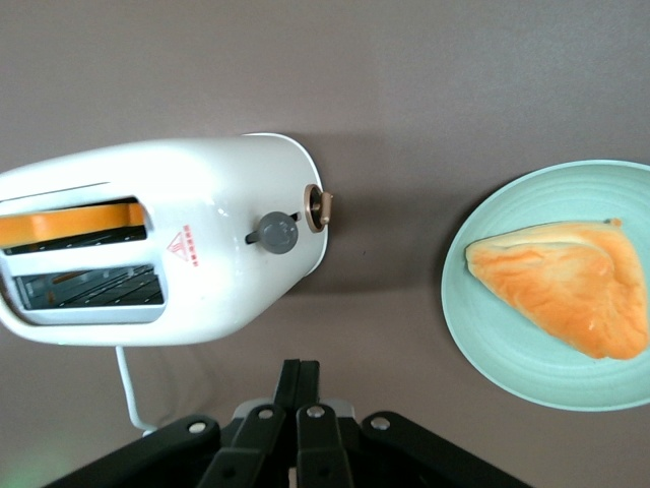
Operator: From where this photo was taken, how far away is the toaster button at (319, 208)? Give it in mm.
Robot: 321 millimeters
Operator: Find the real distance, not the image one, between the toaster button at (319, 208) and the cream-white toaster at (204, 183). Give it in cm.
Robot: 12.1 centimeters
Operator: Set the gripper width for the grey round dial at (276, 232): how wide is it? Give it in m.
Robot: 0.023 meters
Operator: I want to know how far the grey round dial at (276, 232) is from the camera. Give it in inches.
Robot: 8.6 inches
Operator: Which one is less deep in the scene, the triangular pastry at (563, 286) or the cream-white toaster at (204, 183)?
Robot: The cream-white toaster
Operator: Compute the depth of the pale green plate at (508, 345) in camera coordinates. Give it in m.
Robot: 0.339 meters
